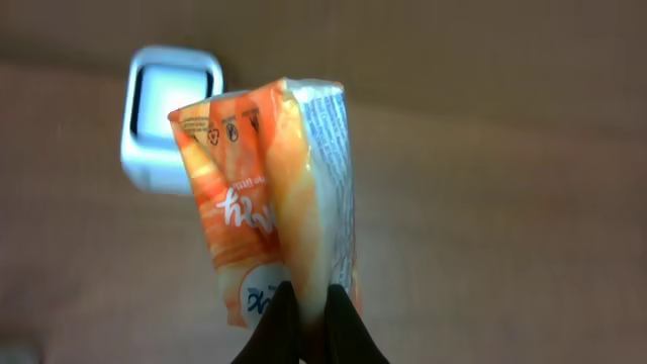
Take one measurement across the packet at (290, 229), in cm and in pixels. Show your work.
Actual span: about 6.0 cm
Edges: (252, 91), (316, 320)
Span in pixels = sqrt((316 - 252)^2 + (320 - 91)^2) = 238 px
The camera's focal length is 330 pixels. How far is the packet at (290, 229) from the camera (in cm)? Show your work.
Distance from the camera = focal length * actual span / span in pixels = 330 * 6.0 / 238 = 8.3 cm
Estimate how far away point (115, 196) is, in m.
0.349
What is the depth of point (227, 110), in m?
0.090
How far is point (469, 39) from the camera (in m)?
0.314
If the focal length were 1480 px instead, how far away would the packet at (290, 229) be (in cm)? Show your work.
Distance from the camera = focal length * actual span / span in pixels = 1480 * 6.0 / 238 = 37.3 cm
